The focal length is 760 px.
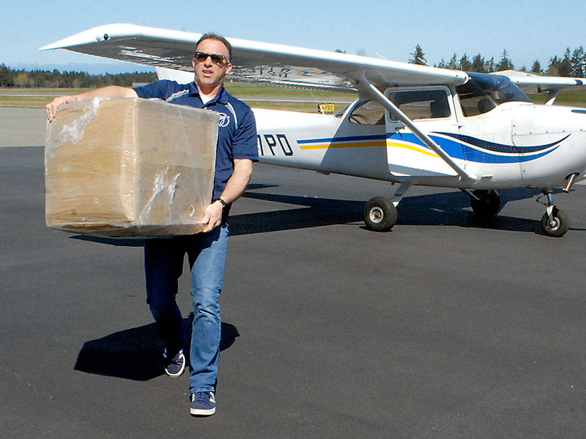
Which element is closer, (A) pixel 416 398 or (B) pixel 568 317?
(A) pixel 416 398

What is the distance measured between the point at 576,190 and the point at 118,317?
33.7 ft

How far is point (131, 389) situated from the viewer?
4.27 meters

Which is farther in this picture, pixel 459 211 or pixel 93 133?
pixel 459 211

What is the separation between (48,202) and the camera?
3.87m

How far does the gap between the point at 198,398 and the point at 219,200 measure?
104 centimetres

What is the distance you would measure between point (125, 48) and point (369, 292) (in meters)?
3.51

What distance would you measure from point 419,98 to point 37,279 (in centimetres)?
554

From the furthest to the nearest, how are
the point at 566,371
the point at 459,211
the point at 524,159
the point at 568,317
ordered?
the point at 459,211 > the point at 524,159 > the point at 568,317 > the point at 566,371

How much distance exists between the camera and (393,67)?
9276 millimetres

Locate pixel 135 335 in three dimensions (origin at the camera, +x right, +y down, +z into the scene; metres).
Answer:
(-1.08, 0.80, 5.23)

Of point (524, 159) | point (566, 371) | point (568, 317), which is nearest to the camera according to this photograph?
point (566, 371)

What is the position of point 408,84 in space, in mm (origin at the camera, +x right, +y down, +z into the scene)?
(1552, -1811, 10074)

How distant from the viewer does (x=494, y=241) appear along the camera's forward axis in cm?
889

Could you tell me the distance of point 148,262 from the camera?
422 cm

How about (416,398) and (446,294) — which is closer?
(416,398)

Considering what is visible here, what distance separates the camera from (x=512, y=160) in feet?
30.5

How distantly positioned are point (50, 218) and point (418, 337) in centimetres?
263

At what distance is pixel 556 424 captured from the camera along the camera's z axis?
150 inches

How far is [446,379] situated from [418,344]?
25.5 inches

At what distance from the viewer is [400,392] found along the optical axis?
4.24 meters

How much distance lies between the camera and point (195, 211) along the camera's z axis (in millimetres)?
3876

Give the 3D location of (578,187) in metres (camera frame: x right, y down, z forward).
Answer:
(5.37, -0.60, 14.00)
